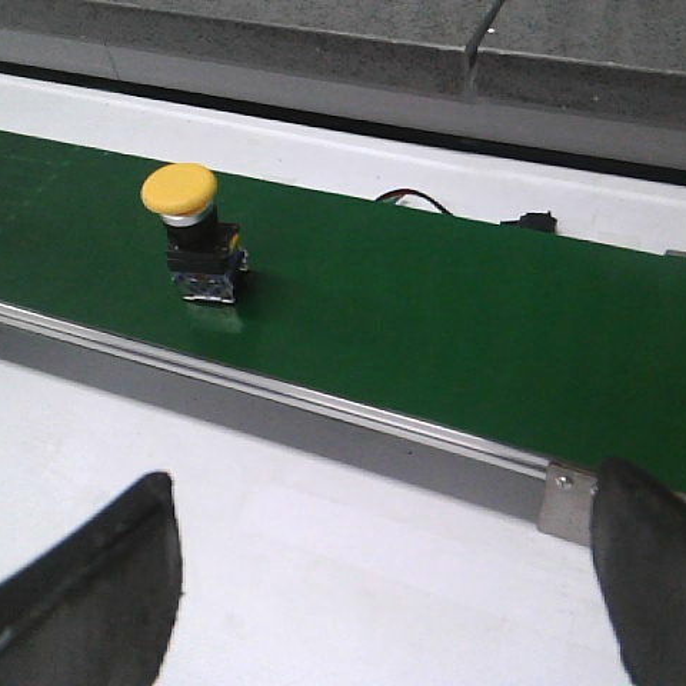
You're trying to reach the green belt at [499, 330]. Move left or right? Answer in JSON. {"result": "right"}
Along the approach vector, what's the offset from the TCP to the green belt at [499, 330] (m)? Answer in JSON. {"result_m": 0.25}
